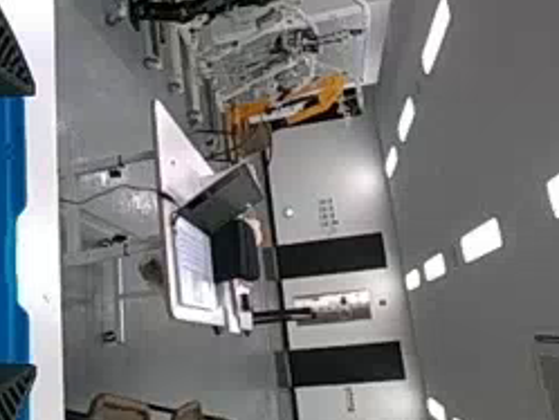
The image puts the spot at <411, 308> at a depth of 8.6 m.
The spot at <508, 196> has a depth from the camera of 4.5 m.
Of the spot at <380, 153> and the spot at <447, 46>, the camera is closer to the spot at <447, 46>.
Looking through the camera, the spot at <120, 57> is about 3.1 m away.
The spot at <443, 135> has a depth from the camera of 6.1 m.
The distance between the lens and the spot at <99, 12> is 2.9 m.
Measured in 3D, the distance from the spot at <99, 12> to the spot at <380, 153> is 6.1 m.
